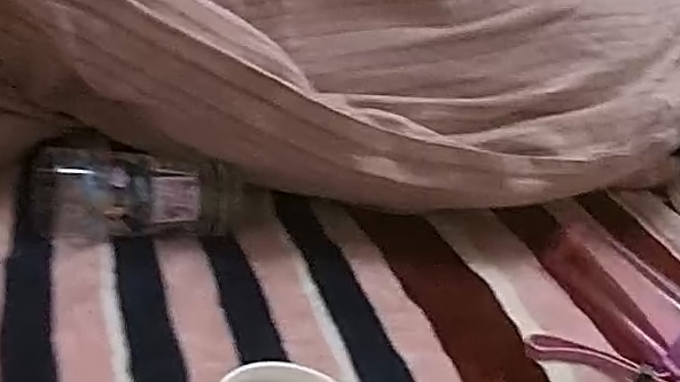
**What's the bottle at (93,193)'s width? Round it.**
6 cm.

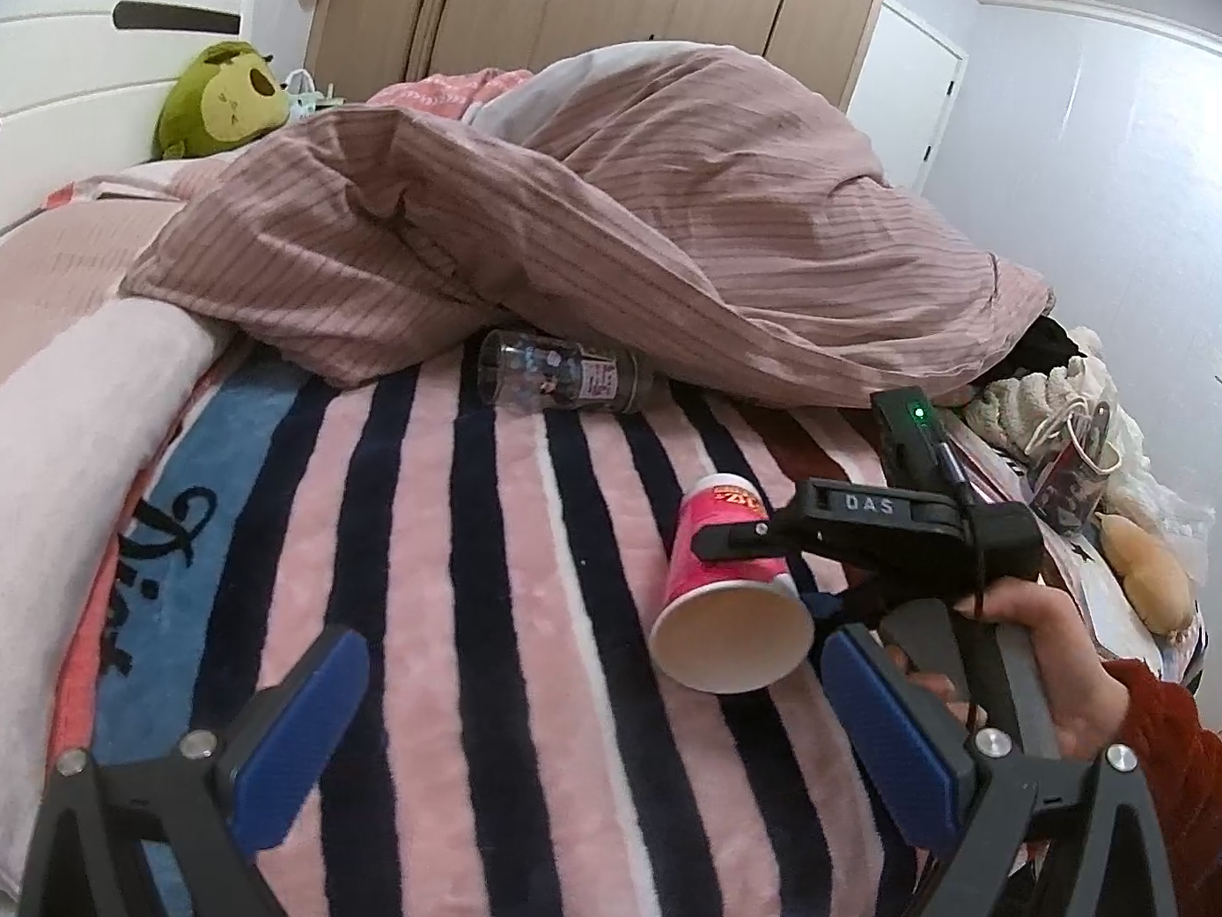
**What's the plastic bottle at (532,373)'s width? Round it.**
6 cm.

